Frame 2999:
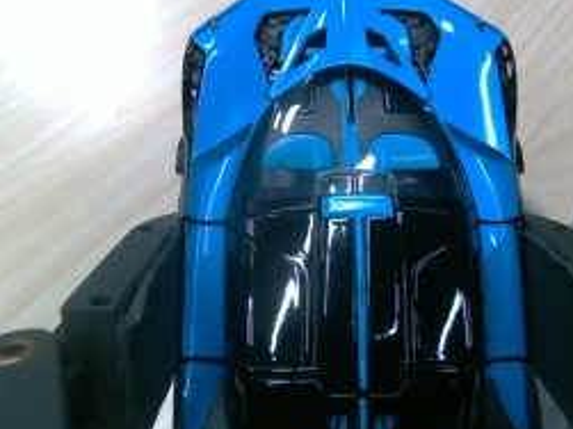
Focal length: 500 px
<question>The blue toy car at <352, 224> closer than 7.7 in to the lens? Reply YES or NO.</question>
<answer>YES</answer>
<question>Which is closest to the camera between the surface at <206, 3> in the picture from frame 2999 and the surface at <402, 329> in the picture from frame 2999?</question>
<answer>The surface at <402, 329> in the picture from frame 2999 is the nearer one.</answer>
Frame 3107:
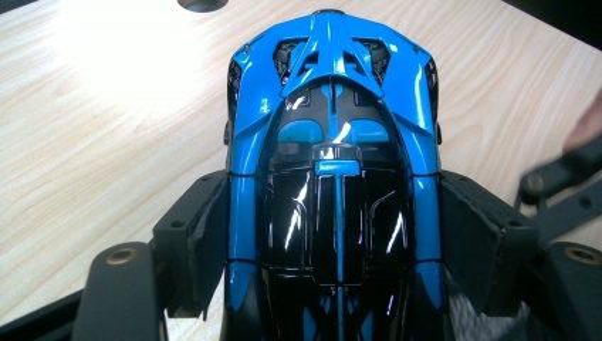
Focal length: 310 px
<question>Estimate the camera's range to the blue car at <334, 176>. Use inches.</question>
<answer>3.2 in from the camera.</answer>
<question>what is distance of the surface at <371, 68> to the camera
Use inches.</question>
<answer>Depth: 3.5 in.</answer>
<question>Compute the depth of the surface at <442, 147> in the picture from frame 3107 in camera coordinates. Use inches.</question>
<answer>It's 9.4 in away.</answer>
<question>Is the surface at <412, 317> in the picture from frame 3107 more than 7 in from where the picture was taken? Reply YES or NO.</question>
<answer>NO</answer>
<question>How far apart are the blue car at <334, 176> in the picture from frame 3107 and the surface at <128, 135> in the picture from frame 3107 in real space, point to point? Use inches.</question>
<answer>I get 7.5 in.</answer>
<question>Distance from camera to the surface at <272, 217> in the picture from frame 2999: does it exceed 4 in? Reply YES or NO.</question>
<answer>NO</answer>
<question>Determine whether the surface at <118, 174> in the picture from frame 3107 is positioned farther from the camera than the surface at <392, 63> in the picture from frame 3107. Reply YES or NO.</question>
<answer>YES</answer>
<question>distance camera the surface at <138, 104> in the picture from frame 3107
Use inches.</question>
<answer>The camera is 9.1 in from the surface at <138, 104> in the picture from frame 3107.</answer>
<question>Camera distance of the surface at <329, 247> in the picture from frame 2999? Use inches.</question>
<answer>Its depth is about 3.2 in.</answer>
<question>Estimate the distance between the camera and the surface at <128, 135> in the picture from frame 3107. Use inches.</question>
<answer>It's about 8.5 in away.</answer>
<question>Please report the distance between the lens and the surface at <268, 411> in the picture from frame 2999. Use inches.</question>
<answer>Its depth is about 3.1 in.</answer>
